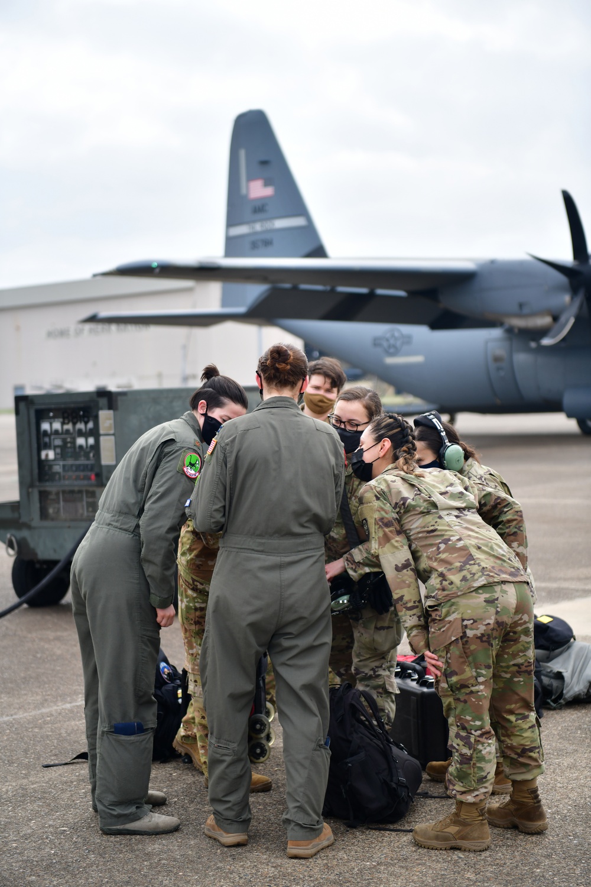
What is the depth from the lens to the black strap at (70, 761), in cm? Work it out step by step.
Edge pixels: (42, 766), (88, 755)
True size parallel to the image plane ≈ 23.6 cm
Size in the image = √((88 − 42)² + (766 − 755)²) = 47 px
Focal length ≈ 820 px
Distance from the camera = focal length × true size ÷ size in the image = 820 × 23.6 ÷ 47 = 411.7 cm
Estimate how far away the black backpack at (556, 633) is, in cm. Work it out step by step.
Edge pixels: (533, 635), (574, 635)
True size parallel to the image plane ≈ 23.1 cm
Size in the image = 574 − 533 = 41 px
Distance from the camera = focal length × true size ÷ size in the image = 820 × 23.1 ÷ 41 = 462.0 cm
